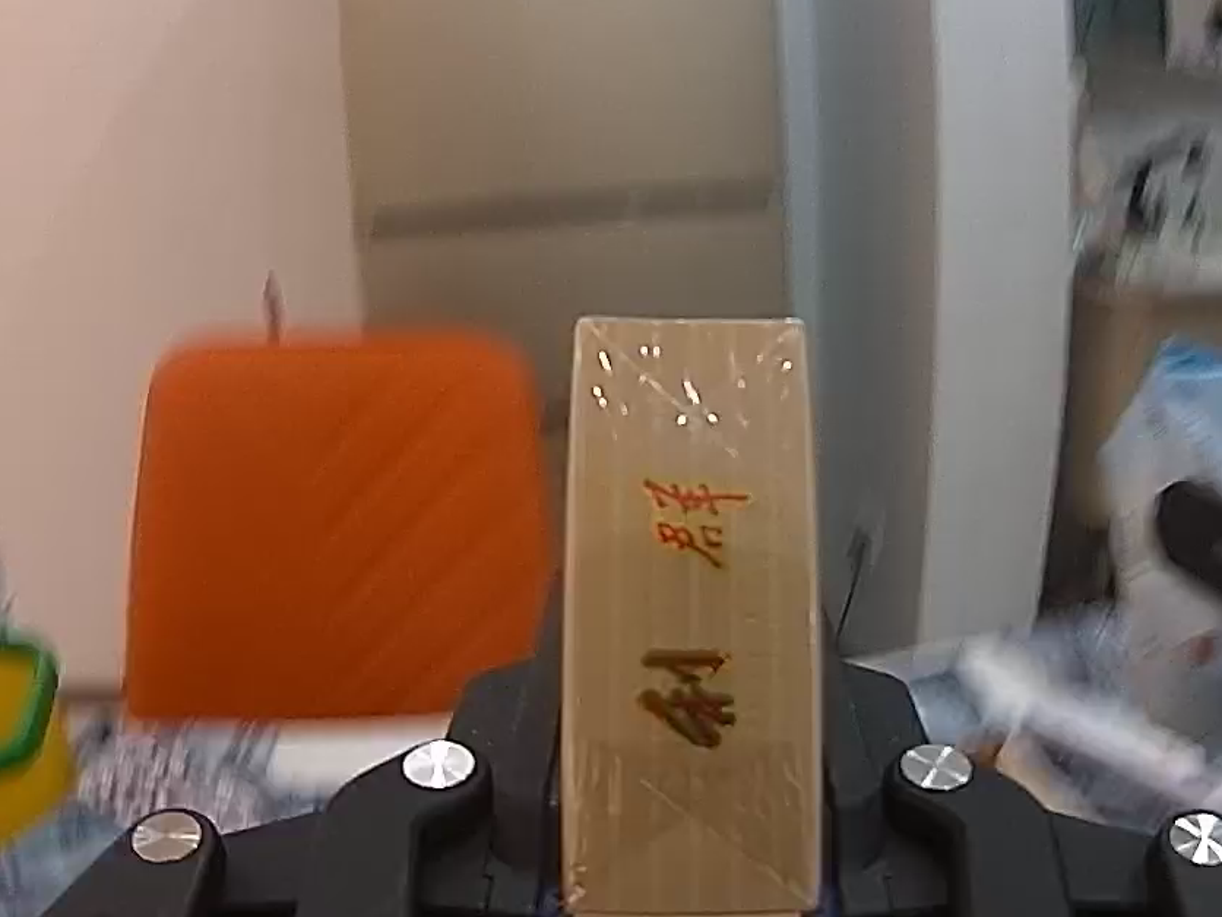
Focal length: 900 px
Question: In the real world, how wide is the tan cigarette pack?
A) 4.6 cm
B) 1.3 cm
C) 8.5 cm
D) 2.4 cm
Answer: D) 2.4 cm

